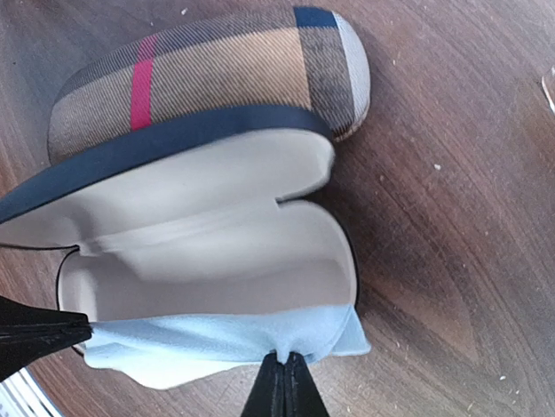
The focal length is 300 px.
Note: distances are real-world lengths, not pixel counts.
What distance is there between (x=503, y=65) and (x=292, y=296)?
16.7 cm

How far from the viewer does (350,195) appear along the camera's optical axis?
0.13 m

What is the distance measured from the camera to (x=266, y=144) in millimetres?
104

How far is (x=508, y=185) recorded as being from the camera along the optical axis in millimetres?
122

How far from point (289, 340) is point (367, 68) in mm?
101

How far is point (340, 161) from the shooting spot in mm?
134

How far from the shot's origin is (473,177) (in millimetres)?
125

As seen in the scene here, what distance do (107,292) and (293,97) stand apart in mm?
129

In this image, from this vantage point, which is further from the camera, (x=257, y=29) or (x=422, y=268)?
(x=422, y=268)

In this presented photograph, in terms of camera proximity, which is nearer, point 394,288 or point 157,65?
point 157,65

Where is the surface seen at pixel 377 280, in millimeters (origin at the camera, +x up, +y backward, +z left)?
(-33, -132, -46)

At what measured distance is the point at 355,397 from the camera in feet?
0.44

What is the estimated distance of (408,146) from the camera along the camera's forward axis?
5.09 inches

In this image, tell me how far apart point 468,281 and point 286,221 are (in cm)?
9.6

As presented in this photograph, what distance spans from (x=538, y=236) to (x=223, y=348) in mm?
166

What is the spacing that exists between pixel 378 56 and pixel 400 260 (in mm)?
99

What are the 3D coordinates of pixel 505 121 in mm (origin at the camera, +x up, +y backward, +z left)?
(45, -122, -119)

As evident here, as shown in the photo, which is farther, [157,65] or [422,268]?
[422,268]

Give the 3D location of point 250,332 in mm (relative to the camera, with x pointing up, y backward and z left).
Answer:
(-42, -97, 9)

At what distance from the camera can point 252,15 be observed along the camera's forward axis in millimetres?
105

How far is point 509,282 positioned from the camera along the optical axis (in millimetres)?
122
